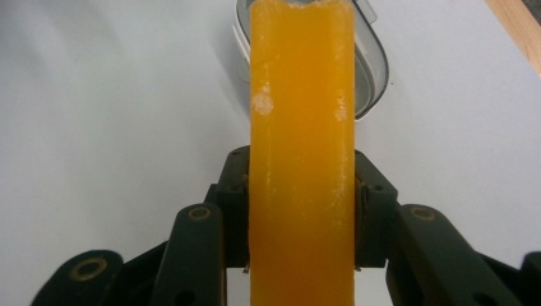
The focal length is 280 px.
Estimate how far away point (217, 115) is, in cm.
23.6
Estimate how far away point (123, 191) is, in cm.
22.2
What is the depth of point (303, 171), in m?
0.078
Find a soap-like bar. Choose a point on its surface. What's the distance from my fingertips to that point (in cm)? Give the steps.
Where the fingertips would meet: pixel (291, 168), depth ≈ 11.2 cm
Soap-like bar: pixel (301, 188), depth ≈ 7.8 cm
Ahead = object depth - fingertip depth = 7.8 - 11.2 = -3.4 cm
Right of the fingertips ≈ 0.0 cm
Down from the fingertips ≈ 0.3 cm
Straight-line distance = √(ahead² + right² + down²) = √((-3.4)² + 0.0² + 0.3²) = 3.4 cm
